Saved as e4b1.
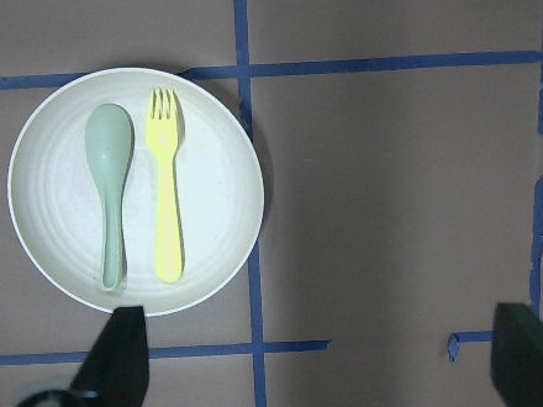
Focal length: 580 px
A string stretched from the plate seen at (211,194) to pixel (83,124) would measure 116 millimeters.
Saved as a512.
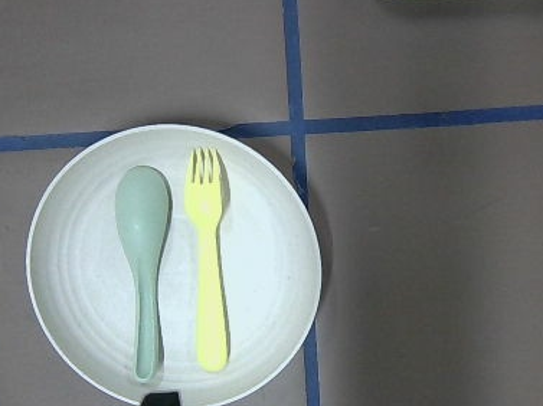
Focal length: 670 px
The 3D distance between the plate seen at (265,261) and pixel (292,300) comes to 34 millimeters.
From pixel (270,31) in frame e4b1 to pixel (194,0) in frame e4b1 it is 63 millimeters.
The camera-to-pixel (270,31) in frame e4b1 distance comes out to 443 millimeters.
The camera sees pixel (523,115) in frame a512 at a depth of 449 millimeters.
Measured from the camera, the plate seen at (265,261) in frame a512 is 480 millimeters away.
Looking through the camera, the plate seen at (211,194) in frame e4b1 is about 476 millimeters away.
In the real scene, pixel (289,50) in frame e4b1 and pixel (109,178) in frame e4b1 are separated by 176 millimeters, point to point.
